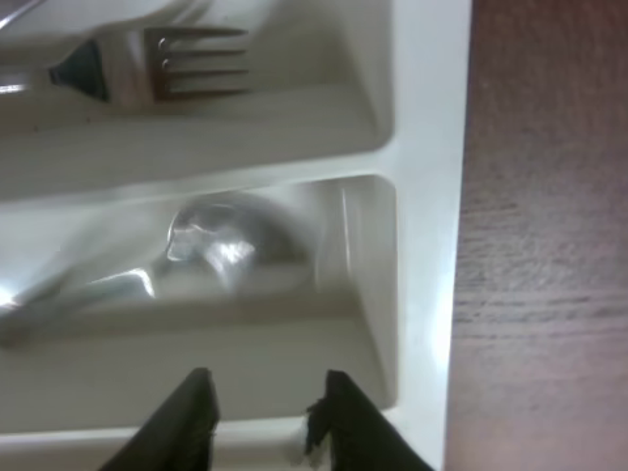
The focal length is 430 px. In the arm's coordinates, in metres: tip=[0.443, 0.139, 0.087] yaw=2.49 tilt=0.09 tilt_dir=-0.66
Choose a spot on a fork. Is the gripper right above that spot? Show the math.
Fork: at (128, 67)
Spot straight below the gripper: (285, 228)
Error right in the image ≈ -0.056 m
Error up in the image ≈ 0.063 m
Image right, in the arm's axes = (cos(yaw), sin(yaw)) = (cos(2.49), sin(2.49)) = (-0.795, 0.606)
Image up, in the arm's axes = (-sin(yaw), cos(yaw)) = (-0.606, -0.795)
Move = error right × image right + error up × image up = -0.056 × (-0.795, 0.606) + 0.063 × (-0.606, -0.795) = (0.006, -0.084) m
New position = tip + move = (0.443, 0.139) + (0.006, -0.084) = (0.449, 0.055) m
Distance to move = √(0.006² + (-0.084)²) = 0.084 m
Lined up (within 0.02 m)? 0.084 ≥ 0.02, so no
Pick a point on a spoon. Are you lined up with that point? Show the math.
Spoon: at (230, 237)
Spot straight below the gripper: (285, 228)
Error right in the image ≈ -0.023 m
Error up in the image ≈ -0.005 m
Image right, in the arm's axes = (cos(yaw), sin(yaw)) = (cos(2.49), sin(2.49)) = (-0.795, 0.606)
Image up, in the arm's axes = (-sin(yaw), cos(yaw)) = (-0.606, -0.795)
Move = error right × image right + error up × image up = -0.023 × (-0.795, 0.606) + (-0.005) × (-0.606, -0.795) = (0.021, -0.010) m
New position = tip + move = (0.443, 0.139) + (0.021, -0.010) = (0.464, 0.129) m
Distance to move = √(0.021² + (-0.010)²) = 0.023 m
Lined up (within 0.02 m)? 0.023 ≥ 0.02, so no
